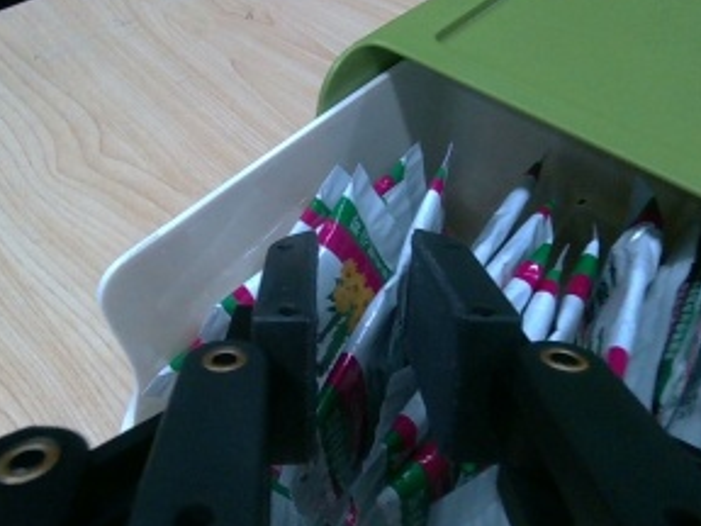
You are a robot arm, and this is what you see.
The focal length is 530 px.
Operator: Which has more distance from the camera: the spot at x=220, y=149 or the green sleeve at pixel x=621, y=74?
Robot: the spot at x=220, y=149
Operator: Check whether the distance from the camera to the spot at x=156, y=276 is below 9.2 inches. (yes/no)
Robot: yes
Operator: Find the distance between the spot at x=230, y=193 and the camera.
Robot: about 4.7 inches
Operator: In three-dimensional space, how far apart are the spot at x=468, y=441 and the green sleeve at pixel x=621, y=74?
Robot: about 4.1 inches
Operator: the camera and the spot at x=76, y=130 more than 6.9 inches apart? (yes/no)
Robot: yes
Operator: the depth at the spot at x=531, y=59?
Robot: about 5.4 inches
